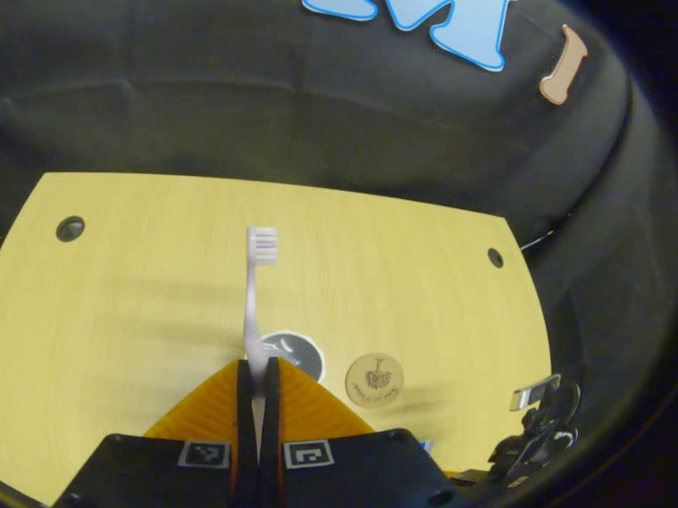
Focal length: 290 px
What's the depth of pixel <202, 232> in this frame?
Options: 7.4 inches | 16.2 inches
16.2 inches
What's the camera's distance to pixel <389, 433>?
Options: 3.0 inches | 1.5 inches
3.0 inches
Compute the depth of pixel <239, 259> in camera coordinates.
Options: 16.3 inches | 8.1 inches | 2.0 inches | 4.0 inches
16.3 inches
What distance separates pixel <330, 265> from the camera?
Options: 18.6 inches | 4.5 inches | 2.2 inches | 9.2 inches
18.6 inches
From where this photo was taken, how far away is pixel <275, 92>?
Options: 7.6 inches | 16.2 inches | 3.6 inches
16.2 inches
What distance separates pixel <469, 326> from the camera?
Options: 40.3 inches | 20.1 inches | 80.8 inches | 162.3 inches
20.1 inches
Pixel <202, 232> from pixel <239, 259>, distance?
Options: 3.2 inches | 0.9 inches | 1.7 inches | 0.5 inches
3.2 inches
